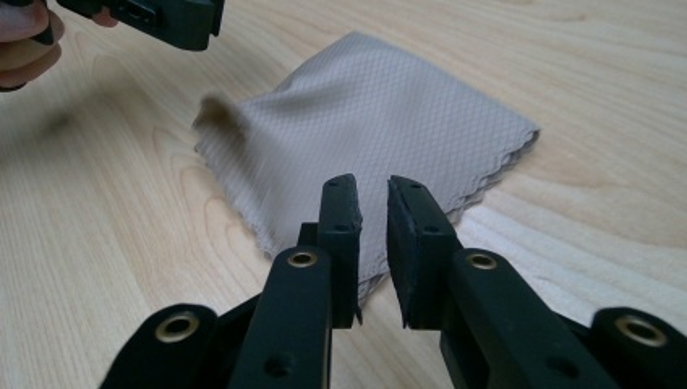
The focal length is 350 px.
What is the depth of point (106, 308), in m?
0.152
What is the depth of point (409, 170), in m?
0.160
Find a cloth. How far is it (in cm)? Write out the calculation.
Pixel: (368, 115)
Opposite edges: (251, 227), (439, 70)
Size in pixels = √((439 - 251)² + (227 - 70)²) = 245 px
Physical size ≈ 12.3 cm
Distance = focal length × physical size / size in pixels = 350 × 12.3 / 245 = 17.6 cm
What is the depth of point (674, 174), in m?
0.139
